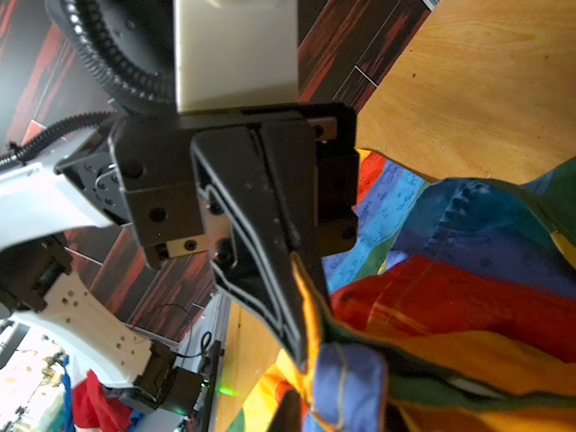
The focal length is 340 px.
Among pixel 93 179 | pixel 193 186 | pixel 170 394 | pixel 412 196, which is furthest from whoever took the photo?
pixel 170 394

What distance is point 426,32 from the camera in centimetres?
56.3

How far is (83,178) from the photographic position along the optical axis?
0.769ft

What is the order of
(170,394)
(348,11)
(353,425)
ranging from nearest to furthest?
(353,425)
(170,394)
(348,11)

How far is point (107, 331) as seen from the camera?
19.55 inches

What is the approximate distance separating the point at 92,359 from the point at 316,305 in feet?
1.648

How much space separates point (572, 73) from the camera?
261 millimetres

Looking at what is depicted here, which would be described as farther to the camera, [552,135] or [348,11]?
[348,11]

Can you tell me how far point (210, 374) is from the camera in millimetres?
625

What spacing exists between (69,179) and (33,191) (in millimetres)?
40

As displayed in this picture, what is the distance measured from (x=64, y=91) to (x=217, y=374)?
1.945 ft

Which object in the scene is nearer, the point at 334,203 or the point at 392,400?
the point at 392,400

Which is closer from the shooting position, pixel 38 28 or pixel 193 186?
pixel 193 186

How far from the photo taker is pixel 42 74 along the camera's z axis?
70.2cm

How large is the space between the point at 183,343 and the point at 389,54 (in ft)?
2.756

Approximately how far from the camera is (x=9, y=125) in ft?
2.434

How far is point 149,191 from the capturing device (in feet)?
0.444

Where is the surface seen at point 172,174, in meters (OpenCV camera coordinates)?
(-0.042, -0.015, 0.132)

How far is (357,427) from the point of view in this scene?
0.251ft

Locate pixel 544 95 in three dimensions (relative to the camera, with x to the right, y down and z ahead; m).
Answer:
(0.225, -0.098, 0.274)

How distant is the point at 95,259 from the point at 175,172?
834 mm

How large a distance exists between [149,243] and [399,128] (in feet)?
1.375

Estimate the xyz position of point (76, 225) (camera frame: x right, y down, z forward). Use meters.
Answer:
(-0.158, 0.007, 0.274)
